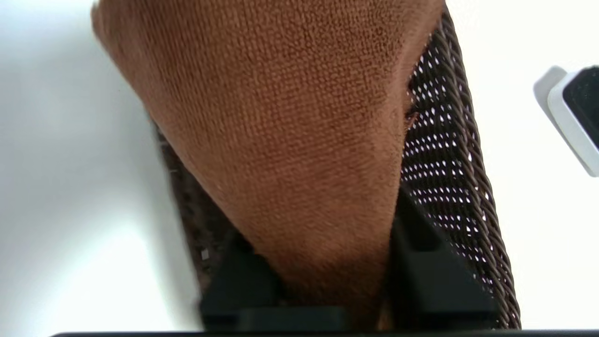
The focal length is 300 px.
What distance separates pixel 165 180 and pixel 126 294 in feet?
0.34

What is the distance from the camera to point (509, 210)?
33.1cm

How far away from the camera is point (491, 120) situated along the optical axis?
0.32 meters

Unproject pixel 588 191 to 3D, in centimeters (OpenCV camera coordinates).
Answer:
(34.7, 3.0, 35.6)

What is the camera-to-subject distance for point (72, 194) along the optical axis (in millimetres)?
254

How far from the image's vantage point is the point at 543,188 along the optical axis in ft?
1.12

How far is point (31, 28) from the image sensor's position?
250 mm

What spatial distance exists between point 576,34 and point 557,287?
11.53 inches

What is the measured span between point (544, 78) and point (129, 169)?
0.44 metres

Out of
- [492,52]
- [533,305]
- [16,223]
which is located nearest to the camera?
[16,223]

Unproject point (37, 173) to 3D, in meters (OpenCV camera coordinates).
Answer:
(-0.217, 0.006, 0.250)

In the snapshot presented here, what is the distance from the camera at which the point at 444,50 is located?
22.3 cm

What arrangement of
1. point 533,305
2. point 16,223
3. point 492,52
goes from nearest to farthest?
point 16,223 < point 492,52 < point 533,305

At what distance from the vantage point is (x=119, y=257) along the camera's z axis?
258 millimetres

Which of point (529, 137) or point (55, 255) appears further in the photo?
point (529, 137)

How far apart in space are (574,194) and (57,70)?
55.5cm

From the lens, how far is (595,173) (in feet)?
1.16

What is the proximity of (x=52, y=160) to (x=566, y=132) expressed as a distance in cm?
52.5

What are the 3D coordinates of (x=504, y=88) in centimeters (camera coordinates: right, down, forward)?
(22.5, -8.4, 32.4)

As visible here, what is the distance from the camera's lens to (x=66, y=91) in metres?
0.26

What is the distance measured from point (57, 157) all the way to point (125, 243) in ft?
0.30

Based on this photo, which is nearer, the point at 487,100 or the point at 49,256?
the point at 49,256
